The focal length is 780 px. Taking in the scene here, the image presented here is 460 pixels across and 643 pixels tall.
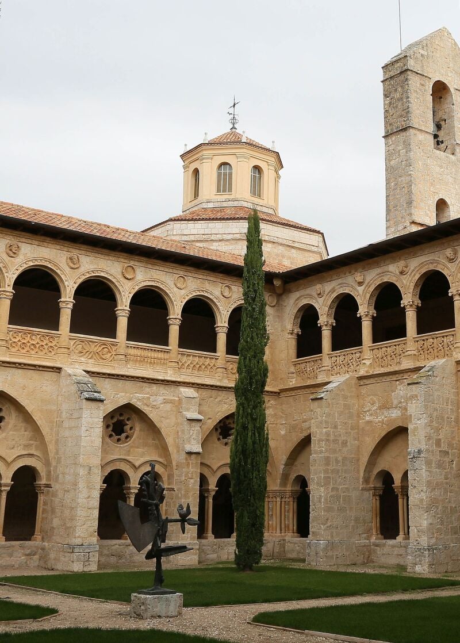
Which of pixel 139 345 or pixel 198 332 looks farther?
pixel 198 332

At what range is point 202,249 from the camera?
22.0 meters

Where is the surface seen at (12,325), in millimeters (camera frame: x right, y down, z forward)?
(-4988, 99, 17984)

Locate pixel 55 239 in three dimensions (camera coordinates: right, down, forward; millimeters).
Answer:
(-4136, -1942, 18594)

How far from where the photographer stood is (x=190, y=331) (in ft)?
78.1

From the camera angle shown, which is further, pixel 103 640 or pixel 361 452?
pixel 361 452

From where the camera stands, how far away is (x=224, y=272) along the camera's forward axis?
21.3 m

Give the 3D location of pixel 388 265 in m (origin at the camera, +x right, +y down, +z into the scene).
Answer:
(3.95, -1.38, 19.56)

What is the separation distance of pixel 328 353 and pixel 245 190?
11399 millimetres

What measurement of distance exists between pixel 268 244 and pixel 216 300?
8213mm

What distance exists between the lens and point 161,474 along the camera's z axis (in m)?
19.3

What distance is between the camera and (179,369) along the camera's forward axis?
20.1 m

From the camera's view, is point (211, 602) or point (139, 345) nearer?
point (211, 602)

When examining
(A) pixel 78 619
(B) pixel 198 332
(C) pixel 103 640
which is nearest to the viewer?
(C) pixel 103 640

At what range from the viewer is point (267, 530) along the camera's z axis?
20859 mm

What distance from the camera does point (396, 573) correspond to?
1596 cm

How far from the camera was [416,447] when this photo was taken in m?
16.5

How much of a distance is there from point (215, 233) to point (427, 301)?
9.14 meters

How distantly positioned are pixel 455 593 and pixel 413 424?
180 inches

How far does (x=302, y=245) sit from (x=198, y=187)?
4.82m

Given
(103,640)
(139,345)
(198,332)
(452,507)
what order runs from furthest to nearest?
(198,332) → (139,345) → (452,507) → (103,640)

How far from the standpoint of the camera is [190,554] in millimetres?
18453

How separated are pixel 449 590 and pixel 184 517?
220 inches
